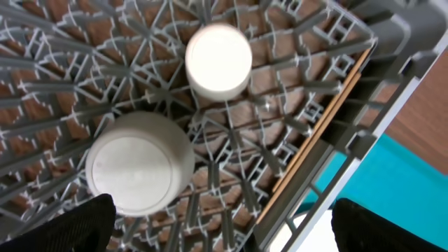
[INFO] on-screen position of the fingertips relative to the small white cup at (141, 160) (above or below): Below.
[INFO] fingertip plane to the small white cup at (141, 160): 117 mm.
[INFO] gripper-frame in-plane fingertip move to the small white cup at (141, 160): Left 82 mm / down 57 mm.
